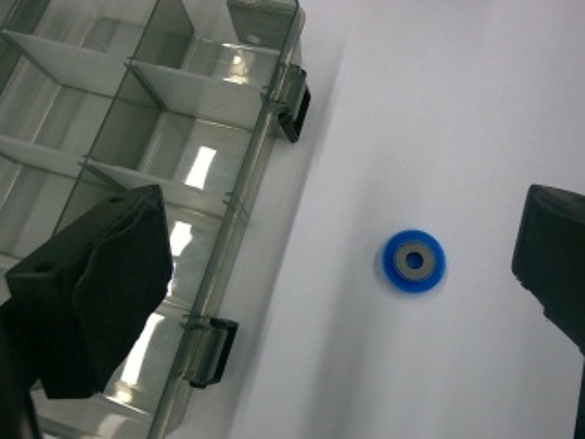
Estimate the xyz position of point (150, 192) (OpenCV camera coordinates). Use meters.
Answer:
(-0.030, -0.006, 0.086)

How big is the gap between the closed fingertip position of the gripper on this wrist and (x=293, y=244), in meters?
0.087

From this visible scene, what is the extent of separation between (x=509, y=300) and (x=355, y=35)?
16.0 cm

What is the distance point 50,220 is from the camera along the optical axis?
206 millimetres

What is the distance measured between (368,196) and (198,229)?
0.085 m

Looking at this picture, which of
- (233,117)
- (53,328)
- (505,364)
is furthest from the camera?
(233,117)

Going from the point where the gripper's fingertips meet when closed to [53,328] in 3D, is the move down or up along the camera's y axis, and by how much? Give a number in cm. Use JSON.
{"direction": "down", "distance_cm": 2.1}

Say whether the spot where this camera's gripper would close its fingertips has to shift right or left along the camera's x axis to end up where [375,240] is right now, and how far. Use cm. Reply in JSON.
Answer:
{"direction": "right", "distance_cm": 2.9}

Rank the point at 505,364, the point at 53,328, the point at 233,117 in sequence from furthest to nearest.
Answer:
1. the point at 233,117
2. the point at 505,364
3. the point at 53,328

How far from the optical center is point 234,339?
18.4cm

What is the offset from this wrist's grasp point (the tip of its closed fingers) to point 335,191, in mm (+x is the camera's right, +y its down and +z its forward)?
(10, -10, 90)

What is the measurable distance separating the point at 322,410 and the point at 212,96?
5.87 inches

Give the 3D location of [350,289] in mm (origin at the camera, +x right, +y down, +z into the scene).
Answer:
(27, 33, 184)

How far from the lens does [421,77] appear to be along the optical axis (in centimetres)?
20.8

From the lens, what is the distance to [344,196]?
0.196 m

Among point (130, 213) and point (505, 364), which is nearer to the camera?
point (130, 213)

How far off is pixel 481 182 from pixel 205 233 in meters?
0.139

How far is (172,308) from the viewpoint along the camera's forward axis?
189mm

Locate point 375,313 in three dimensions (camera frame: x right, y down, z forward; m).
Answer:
(0.038, 0.043, 0.180)

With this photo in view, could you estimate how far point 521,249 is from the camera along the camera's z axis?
0.273 feet

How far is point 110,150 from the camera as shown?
182mm

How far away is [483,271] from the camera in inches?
7.09

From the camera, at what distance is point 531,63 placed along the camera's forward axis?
205 millimetres

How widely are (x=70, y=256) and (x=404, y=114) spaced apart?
179 millimetres

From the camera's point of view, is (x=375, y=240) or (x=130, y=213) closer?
(x=130, y=213)

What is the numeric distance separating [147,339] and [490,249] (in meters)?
0.166
